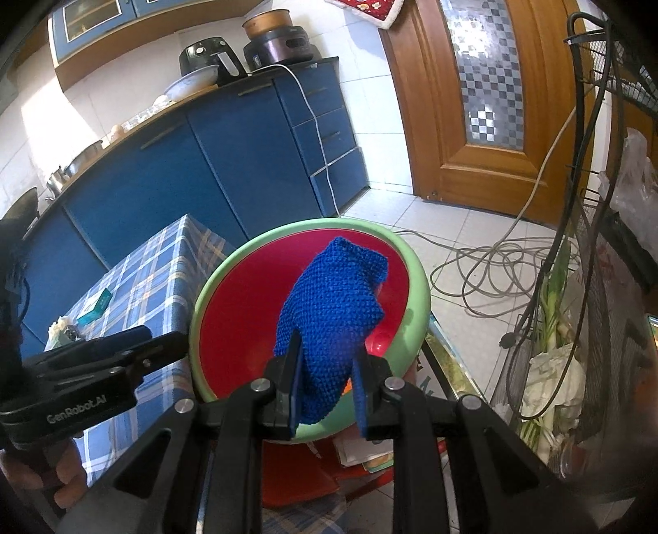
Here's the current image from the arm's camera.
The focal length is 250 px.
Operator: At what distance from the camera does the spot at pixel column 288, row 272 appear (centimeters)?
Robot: Approximately 33.8cm
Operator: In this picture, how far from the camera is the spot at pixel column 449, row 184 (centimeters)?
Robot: Approximately 99.2cm
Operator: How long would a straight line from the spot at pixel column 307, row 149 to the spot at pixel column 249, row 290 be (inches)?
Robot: Approximately 34.1in
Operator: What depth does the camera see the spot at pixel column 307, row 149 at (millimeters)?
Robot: Approximately 989mm
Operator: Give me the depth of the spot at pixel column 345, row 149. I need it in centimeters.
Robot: Approximately 116.0cm
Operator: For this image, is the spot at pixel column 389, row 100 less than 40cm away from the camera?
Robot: No
